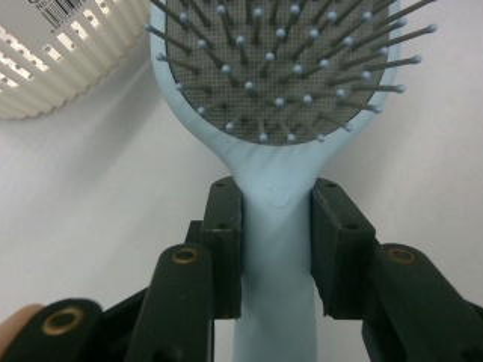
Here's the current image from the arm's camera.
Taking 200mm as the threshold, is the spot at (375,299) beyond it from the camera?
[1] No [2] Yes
1
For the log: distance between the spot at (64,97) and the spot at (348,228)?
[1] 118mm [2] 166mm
2
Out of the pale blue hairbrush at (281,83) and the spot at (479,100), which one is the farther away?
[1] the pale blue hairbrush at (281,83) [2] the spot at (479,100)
2
